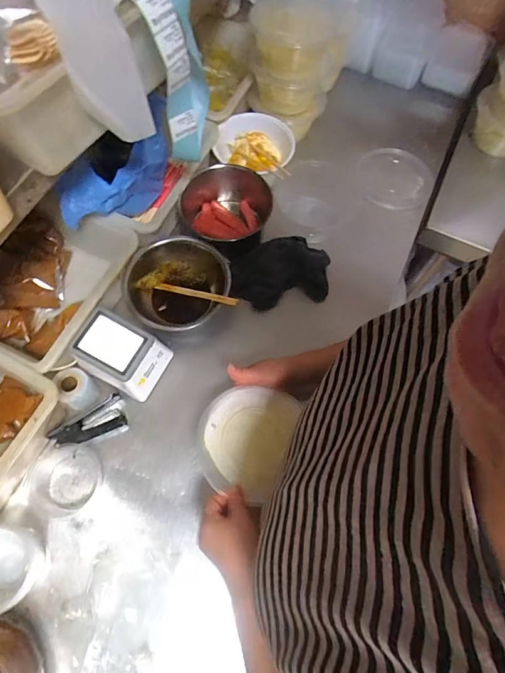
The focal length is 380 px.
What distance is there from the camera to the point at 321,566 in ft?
0.82

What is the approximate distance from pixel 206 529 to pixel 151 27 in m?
0.56

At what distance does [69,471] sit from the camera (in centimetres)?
59.2

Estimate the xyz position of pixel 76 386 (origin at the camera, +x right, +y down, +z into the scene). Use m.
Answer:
(-0.281, 0.080, 0.600)

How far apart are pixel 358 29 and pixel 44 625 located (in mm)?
1245

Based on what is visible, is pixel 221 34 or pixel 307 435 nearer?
pixel 307 435

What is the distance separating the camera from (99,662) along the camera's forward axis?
0.50 metres

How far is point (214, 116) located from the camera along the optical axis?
2.488 feet

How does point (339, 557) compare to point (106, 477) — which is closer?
point (339, 557)

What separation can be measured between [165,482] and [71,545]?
6.05 inches

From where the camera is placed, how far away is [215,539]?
0.45 m

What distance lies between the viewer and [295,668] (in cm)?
24.2

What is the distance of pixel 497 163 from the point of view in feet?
2.71

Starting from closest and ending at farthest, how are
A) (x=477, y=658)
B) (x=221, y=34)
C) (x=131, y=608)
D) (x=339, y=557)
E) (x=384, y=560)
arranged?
(x=477, y=658) → (x=384, y=560) → (x=339, y=557) → (x=131, y=608) → (x=221, y=34)

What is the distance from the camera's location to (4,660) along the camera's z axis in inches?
17.56

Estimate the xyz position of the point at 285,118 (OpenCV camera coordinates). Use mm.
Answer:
(71, -474, 817)

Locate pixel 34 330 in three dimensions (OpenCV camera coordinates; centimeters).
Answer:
(-38.8, -1.1, 67.0)

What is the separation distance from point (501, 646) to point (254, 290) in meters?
0.60

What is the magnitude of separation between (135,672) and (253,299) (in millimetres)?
578

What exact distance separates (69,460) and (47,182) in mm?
411

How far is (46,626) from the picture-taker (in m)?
0.53

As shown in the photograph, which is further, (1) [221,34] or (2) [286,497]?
(1) [221,34]

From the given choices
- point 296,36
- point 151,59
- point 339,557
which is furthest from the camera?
point 296,36
